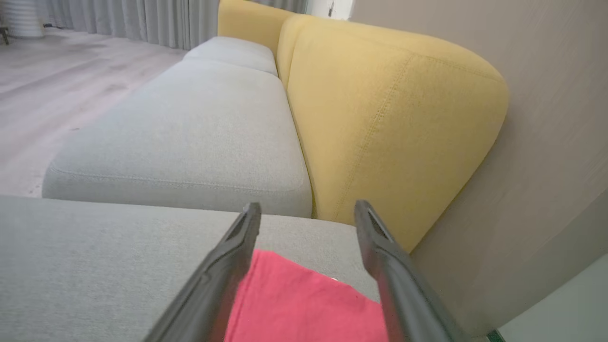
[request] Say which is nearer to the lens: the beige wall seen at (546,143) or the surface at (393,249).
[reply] surface at (393,249)
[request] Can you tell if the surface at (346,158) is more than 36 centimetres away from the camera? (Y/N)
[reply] Y
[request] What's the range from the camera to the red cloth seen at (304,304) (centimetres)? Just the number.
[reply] 21.7
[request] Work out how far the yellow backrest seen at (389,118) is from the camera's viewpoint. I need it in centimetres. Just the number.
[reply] 40.6
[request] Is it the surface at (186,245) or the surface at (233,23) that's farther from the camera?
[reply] surface at (233,23)
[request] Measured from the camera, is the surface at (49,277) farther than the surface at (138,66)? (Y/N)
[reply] N
